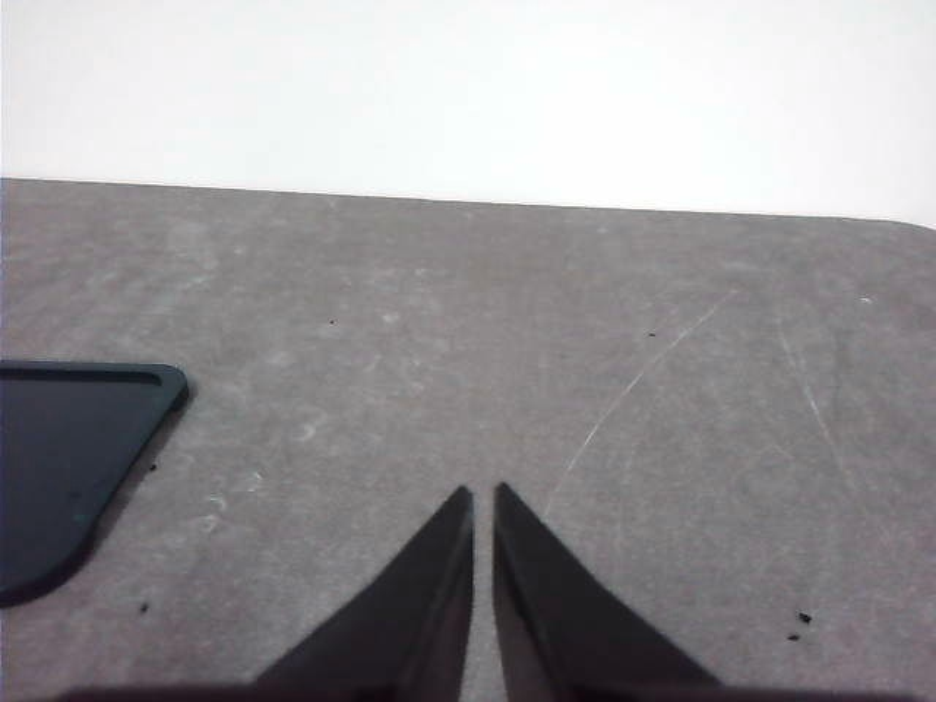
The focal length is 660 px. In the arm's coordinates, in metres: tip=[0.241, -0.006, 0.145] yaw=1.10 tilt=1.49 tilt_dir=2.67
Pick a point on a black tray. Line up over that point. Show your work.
Black tray: pixel (65, 438)
Spot straight below the gripper: below the picture
Offset right in the picture ≈ -0.205 m
Offset up in the picture ≈ 0.177 m
Picture right, in the arm's axes = (cos(yaw), sin(yaw)) = (cos(1.10), sin(1.10)) = (0.454, 0.891)
Picture up, in the arm's axes = (-sin(yaw), cos(yaw)) = (-0.891, 0.454)
Move = offset right * picture right + offset up * picture up = -0.205 * (0.454, 0.891) + 0.177 * (-0.891, 0.454) = (-0.251, -0.102) m
Target = tip + move = (0.241, -0.006) + (-0.251, -0.102) = (-0.010, -0.108) m
Distance to move = sqrt((-0.251)^2 + (-0.102)^2) = 0.271 m
Already lined up (within 0.02 m)? 0.271 >= 0.02, so no
